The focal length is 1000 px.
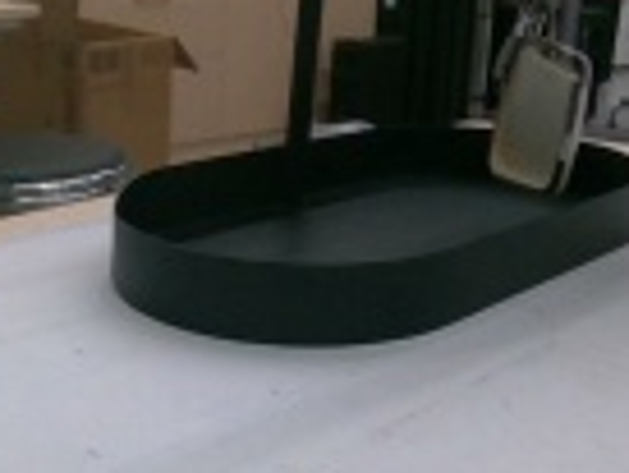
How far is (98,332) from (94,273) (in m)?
0.065

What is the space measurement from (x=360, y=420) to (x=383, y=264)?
66mm

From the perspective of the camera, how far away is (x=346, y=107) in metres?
3.058

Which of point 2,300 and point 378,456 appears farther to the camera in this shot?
point 2,300

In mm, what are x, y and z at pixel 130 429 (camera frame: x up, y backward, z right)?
(-55, -277, -53)

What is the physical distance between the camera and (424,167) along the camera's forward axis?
1.917ft

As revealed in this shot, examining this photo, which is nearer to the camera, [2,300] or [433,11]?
[2,300]

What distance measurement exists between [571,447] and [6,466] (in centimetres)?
15.7

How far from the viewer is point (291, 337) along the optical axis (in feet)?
1.116

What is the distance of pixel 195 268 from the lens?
0.341 meters

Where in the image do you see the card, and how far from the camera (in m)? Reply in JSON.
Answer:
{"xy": [539, 117], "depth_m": 0.462}

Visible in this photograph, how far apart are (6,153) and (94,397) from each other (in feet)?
4.017

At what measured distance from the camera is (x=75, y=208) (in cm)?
57.0

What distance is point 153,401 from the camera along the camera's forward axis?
29.5 centimetres

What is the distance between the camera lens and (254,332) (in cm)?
34.0

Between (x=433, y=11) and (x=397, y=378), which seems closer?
(x=397, y=378)

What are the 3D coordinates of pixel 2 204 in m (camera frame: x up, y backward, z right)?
(0.042, -1.325, -0.422)

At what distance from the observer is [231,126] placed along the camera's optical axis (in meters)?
3.216
